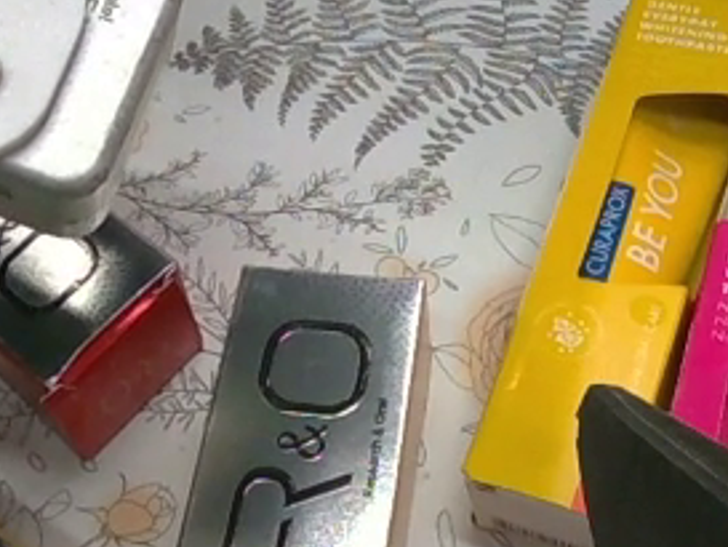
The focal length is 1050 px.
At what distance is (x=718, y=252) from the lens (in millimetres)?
258

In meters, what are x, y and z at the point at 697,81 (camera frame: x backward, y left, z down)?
(-0.285, -0.088, -0.051)

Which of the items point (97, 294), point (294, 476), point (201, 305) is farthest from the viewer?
point (201, 305)

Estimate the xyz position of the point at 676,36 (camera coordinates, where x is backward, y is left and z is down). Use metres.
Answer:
(-0.294, -0.085, -0.065)

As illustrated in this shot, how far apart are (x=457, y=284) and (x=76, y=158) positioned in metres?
0.171

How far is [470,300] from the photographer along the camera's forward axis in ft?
0.979

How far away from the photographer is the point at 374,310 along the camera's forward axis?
25.3 cm

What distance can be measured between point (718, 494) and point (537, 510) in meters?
0.137

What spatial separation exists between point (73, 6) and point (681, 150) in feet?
0.627

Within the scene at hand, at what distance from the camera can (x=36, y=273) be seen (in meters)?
0.268

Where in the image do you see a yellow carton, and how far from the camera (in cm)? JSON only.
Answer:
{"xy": [625, 270], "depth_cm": 26.7}

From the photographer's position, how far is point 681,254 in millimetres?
275

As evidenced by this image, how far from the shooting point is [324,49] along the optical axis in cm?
35.2

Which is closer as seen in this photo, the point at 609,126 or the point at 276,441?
the point at 276,441

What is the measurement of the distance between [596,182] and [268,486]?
11.5 centimetres

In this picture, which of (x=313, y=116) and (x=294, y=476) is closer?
(x=294, y=476)

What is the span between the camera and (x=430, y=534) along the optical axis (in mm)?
265

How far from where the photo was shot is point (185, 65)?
14.05 inches
